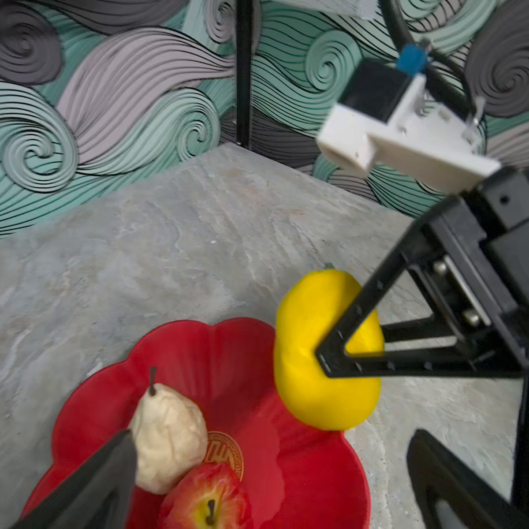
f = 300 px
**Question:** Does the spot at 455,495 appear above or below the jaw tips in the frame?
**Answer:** Below.

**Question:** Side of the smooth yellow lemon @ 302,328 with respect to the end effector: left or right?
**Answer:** right

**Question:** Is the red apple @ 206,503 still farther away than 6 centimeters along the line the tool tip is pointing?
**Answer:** No.

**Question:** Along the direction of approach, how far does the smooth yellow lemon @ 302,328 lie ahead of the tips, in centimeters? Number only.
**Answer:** 5.9

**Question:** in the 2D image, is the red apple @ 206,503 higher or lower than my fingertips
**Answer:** Lower.

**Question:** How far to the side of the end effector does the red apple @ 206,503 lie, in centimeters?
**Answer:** left by 4.4

